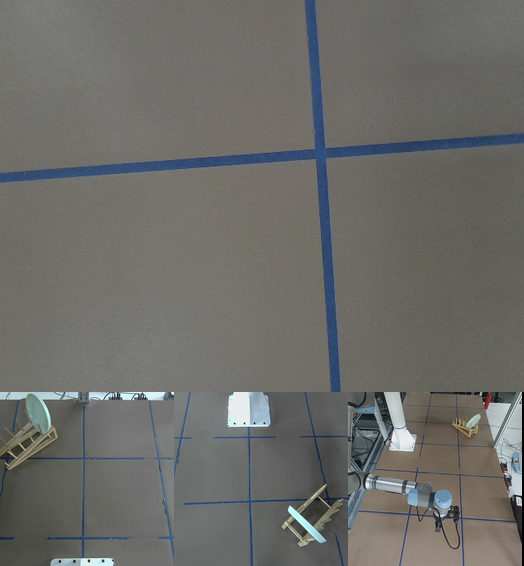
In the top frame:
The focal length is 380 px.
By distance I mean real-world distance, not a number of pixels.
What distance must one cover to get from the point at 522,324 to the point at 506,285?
0.044 meters

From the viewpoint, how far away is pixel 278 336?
39.4 cm

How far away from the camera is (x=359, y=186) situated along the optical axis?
38.0 cm

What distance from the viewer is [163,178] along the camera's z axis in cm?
39.0

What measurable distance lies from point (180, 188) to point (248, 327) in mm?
162

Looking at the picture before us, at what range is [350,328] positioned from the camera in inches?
15.35

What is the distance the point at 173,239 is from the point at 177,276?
4.0cm

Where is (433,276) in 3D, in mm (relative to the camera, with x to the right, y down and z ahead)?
(173, 80, 382)

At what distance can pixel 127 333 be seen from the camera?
40.3 cm

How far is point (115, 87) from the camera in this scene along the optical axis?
38.8 cm

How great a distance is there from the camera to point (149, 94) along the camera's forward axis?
386 mm

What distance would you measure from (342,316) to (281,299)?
64 millimetres

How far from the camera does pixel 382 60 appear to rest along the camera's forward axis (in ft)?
1.221

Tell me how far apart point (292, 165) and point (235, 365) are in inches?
8.54

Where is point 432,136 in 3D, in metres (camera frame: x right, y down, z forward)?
(0.168, -0.060, 0.374)

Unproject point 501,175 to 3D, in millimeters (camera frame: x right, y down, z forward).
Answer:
(236, -22, 373)

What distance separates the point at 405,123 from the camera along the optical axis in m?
0.374

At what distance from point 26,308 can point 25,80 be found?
0.242m
